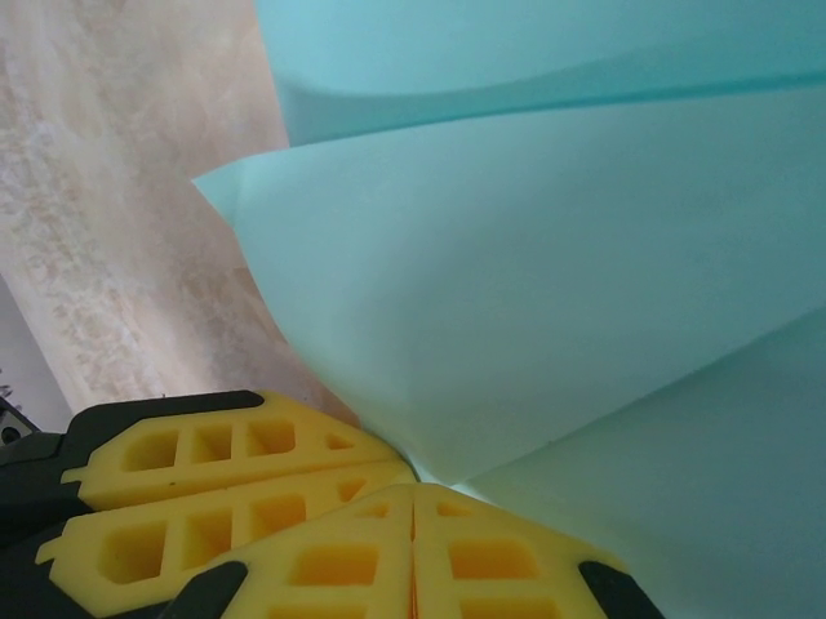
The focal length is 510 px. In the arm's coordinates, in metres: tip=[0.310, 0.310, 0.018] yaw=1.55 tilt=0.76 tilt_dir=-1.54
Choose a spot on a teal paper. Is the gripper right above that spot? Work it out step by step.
Teal paper: at (494, 280)
Going straight down, the gripper lands at: (446, 480)
Offset right in the image ≈ 0.009 m
Offset up in the image ≈ 0.046 m
Image right, in the arm's axes = (cos(yaw), sin(yaw)) = (cos(1.55), sin(1.55)) = (0.021, 1.000)
Image up, in the arm's axes = (-sin(yaw), cos(yaw)) = (-1.000, 0.021)
Move = offset right × image right + offset up × image up = 0.009 × (0.021, 1.000) + 0.046 × (-1.000, 0.021) = (-0.046, 0.010) m
Goal = tip + move = (0.310, 0.310) + (-0.046, 0.010) = (0.264, 0.320) m
Length of the move = √((-0.046)² + 0.010²) = 0.047 m
Lined up (within 0.02 m)? 0.047 ≥ 0.02, so no
